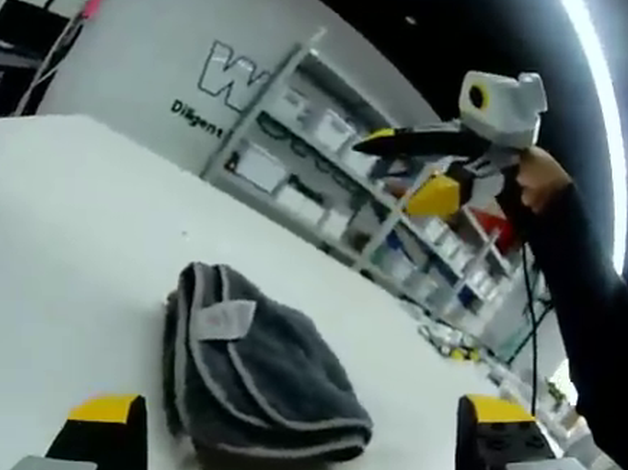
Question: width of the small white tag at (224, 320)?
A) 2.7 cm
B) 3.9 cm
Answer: A

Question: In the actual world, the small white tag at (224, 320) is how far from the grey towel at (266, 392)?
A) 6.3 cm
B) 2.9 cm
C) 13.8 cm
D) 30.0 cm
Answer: A

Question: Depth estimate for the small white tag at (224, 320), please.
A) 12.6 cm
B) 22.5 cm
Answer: B

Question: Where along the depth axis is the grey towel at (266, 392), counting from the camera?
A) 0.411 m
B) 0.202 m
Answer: B

